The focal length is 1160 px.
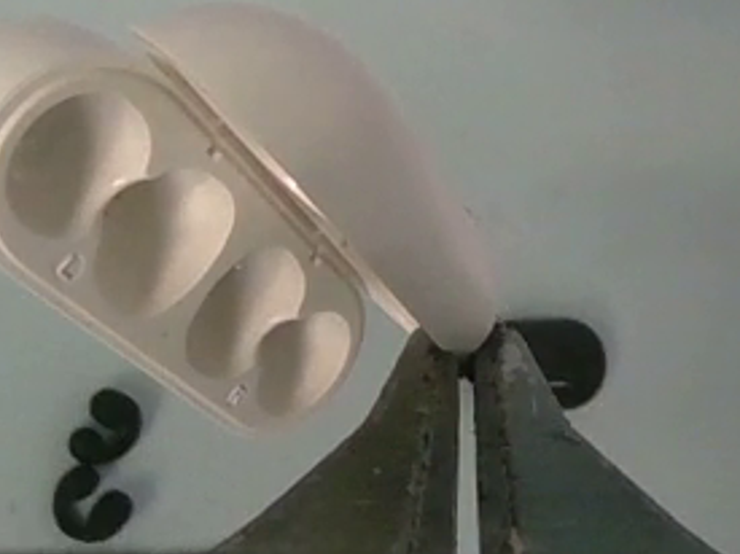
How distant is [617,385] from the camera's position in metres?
0.532

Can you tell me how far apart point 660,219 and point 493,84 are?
0.112m

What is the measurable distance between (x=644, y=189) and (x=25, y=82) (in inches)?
18.45

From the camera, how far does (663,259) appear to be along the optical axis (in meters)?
0.549

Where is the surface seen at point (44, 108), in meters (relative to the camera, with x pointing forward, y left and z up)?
(0.108, 0.029, 0.015)

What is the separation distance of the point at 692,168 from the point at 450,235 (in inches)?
18.01

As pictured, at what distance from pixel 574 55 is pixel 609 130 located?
0.039m

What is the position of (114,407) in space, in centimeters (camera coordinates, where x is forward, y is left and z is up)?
(41.1, 8.7, -4.4)

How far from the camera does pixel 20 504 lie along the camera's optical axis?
1.317 ft

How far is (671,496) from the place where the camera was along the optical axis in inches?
21.42

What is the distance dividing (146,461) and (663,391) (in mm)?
251

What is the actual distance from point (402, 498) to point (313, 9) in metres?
0.394

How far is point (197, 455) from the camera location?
0.432 metres

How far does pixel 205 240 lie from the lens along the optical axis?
5.18 inches

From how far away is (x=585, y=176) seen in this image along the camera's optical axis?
52.8cm

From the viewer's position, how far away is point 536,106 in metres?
0.516

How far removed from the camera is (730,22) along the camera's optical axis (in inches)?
22.86

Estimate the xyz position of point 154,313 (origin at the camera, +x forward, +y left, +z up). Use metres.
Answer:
(0.133, 0.024, -0.004)
